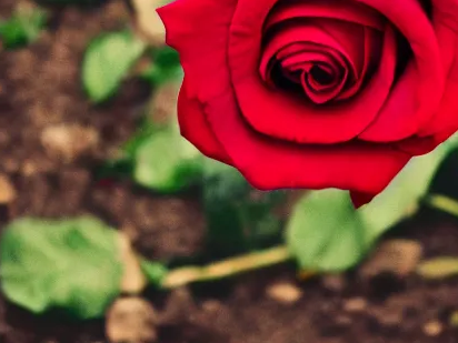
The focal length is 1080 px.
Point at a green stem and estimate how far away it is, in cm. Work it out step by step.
Location: (227, 268)
Edges: (162, 282), (289, 252)
Apparent span = √((289 - 162)² + (282 - 252)²) = 130 px
Physical span ≈ 4.9 cm
Distance = focal length · physical span / apparent span = 1080 · 4.9 / 130 = 40.7 cm
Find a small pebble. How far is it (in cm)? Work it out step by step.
Location: (284, 292)
Edges: (267, 291), (301, 294)
Apparent span = √((301 - 267)² + (294 - 291)²) = 34 px
Physical span ≈ 1.3 cm
Distance = focal length · physical span / apparent span = 1080 · 1.3 / 34 = 41.3 cm
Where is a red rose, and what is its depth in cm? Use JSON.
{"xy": [329, 42], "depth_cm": 27.5}
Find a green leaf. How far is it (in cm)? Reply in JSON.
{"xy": [60, 265], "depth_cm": 40.3}
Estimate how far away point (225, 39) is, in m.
0.279
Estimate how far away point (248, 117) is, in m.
0.282
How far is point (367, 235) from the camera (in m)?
0.378
